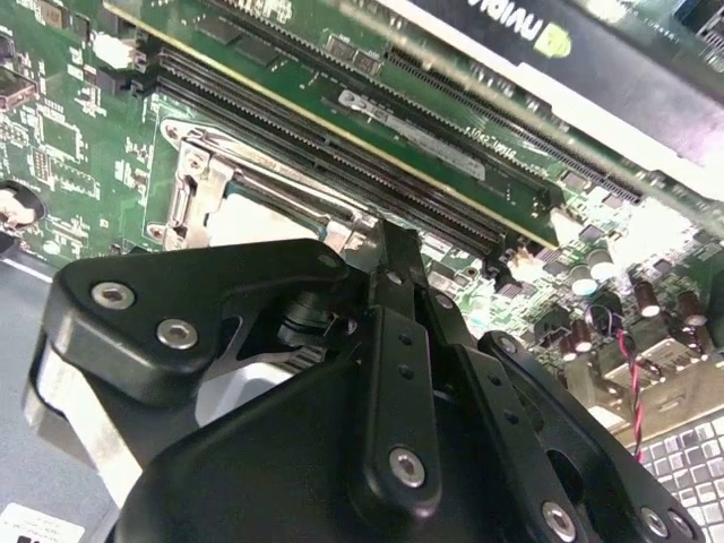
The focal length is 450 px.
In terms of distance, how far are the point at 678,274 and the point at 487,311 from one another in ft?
0.234

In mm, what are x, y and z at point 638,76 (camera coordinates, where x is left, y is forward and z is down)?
(-39, 62, -27)

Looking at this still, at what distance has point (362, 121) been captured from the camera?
0.123 m

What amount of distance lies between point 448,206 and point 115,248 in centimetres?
16.5

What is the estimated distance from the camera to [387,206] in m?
0.166

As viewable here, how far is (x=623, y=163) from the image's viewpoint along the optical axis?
69mm

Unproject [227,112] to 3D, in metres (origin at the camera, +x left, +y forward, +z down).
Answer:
(0.046, 0.155, -0.054)

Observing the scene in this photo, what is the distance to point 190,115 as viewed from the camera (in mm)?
162

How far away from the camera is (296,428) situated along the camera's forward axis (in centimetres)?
7.0

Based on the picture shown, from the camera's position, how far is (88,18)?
0.146 m

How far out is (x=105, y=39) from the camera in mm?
131

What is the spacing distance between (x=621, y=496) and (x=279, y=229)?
13.9 centimetres

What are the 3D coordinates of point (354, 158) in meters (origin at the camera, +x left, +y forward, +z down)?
(0.002, 0.155, -0.038)

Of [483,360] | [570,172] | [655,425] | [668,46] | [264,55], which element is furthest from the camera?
[655,425]

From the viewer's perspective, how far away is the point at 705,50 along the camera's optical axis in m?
0.110

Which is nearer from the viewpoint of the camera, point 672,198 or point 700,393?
point 672,198

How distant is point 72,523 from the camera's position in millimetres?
180

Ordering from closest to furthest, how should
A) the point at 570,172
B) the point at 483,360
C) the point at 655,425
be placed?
the point at 483,360
the point at 570,172
the point at 655,425

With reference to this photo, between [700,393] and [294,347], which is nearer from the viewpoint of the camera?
[294,347]

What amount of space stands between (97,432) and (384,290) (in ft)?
0.233

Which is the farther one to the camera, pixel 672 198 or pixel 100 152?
pixel 100 152

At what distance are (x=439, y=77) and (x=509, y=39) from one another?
2.71 inches
